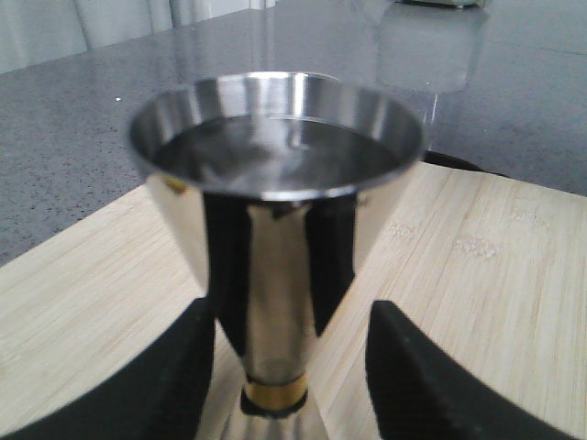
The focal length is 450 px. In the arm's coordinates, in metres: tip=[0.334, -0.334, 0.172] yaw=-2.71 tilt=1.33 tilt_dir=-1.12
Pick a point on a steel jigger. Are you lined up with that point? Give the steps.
Steel jigger: at (276, 174)
Going straight down, the gripper lands at: (292, 329)
Error right in the picture ~ -0.003 m
Error up in the picture ~ 0.008 m
Picture right, in the arm's axes = (cos(yaw), sin(yaw)) = (cos(-2.71), sin(-2.71)) = (-0.908, -0.418)
Picture up, in the arm's axes = (-sin(yaw), cos(yaw)) = (0.418, -0.908)
Move = error right * picture right + error up * picture up = -0.003 * (-0.908, -0.418) + 0.008 * (0.418, -0.908) = (0.006, -0.006) m
Target = tip + move = (0.334, -0.334) + (0.006, -0.006) = (0.340, -0.340) m
Distance to move = sqrt(0.006**2 + (-0.006)**2) = 0.008 m
Lined up (within 0.02 m)? 0.008 < 0.02, so yes
